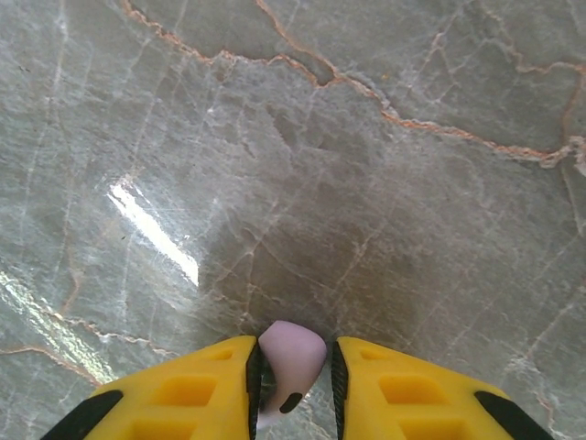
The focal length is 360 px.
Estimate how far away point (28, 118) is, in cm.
8.3
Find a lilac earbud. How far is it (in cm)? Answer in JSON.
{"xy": [294, 350], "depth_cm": 8.5}
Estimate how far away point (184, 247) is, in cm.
8.8
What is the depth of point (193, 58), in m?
0.08
